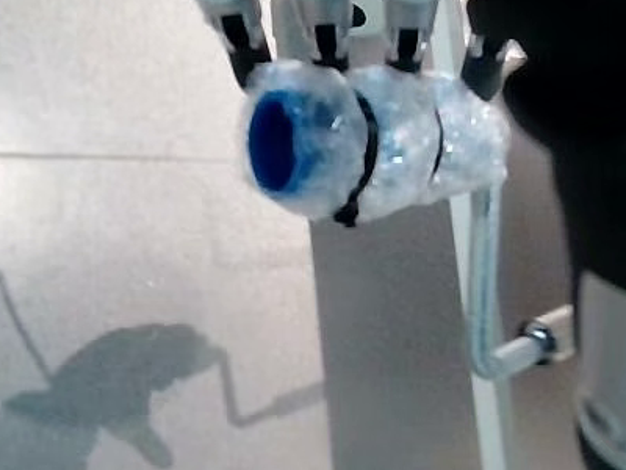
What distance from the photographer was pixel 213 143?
628mm

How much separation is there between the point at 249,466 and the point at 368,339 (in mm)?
218

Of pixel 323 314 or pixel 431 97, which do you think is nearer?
pixel 431 97

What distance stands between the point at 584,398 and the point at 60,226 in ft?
1.734

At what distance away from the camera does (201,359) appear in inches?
22.17

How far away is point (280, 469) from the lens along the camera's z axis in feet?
1.907

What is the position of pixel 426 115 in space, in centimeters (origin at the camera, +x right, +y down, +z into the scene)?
(5.0, -5.3, 21.5)

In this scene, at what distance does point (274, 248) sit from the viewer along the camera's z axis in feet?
2.084

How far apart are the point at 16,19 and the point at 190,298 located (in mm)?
322

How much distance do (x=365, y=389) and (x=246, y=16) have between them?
0.577 meters

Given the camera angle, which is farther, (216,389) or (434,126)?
(216,389)

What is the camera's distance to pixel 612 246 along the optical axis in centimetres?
7.9

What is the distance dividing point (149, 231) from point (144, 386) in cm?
16.4

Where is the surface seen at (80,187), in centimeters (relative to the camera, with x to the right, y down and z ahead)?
(-23.2, -4.7, 55.0)

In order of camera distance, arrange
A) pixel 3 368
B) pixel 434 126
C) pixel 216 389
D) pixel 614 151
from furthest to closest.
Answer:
1. pixel 216 389
2. pixel 3 368
3. pixel 434 126
4. pixel 614 151

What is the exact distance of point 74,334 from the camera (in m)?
0.514

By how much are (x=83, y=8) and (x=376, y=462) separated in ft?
2.092

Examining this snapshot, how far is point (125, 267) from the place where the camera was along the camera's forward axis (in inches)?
21.71

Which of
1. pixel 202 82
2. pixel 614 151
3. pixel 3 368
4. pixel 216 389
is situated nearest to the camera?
pixel 614 151

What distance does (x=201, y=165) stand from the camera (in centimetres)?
61.5

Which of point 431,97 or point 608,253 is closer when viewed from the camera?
point 608,253

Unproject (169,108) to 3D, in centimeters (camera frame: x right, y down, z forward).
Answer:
(-16.1, -14.4, 61.0)

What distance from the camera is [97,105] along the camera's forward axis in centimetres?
57.4
